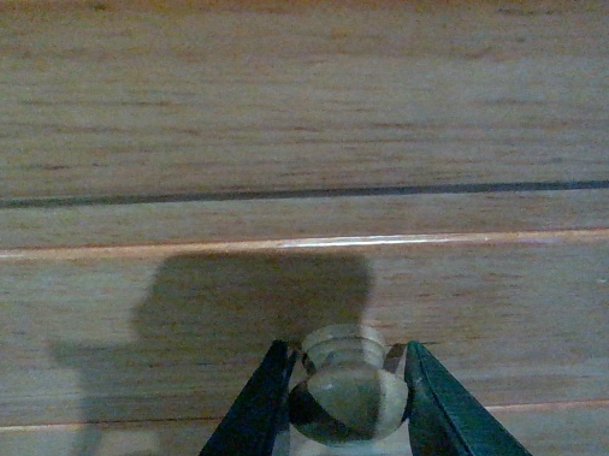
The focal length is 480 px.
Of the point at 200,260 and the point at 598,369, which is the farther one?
the point at 598,369

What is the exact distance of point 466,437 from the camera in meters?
0.070

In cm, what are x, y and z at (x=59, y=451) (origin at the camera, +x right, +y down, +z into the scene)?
(-7.3, 6.7, 13.8)

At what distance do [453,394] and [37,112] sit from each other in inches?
2.94

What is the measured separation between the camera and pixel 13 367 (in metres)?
0.104

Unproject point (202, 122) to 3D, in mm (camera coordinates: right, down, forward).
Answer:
(-14, -14, 66)

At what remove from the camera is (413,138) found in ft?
0.226

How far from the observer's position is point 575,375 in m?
0.116

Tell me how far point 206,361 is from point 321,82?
0.221 ft

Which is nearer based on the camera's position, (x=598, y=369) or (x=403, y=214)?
(x=403, y=214)

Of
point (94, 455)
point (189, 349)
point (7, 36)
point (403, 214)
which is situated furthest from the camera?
point (94, 455)

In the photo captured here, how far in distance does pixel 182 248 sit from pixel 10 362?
0.056 metres

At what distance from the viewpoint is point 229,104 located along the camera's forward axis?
64mm

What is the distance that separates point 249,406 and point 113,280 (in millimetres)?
33

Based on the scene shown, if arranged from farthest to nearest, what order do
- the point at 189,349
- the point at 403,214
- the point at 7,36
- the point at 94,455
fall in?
the point at 94,455 > the point at 189,349 > the point at 403,214 > the point at 7,36

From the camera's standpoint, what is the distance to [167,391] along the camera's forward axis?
11.4cm

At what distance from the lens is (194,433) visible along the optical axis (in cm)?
12.9

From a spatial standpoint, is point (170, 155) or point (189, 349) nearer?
point (170, 155)

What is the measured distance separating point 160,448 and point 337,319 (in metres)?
0.078

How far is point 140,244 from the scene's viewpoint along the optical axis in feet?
0.261

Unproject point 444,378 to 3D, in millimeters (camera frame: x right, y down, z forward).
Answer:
(24, 26, 81)

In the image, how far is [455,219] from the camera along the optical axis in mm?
79
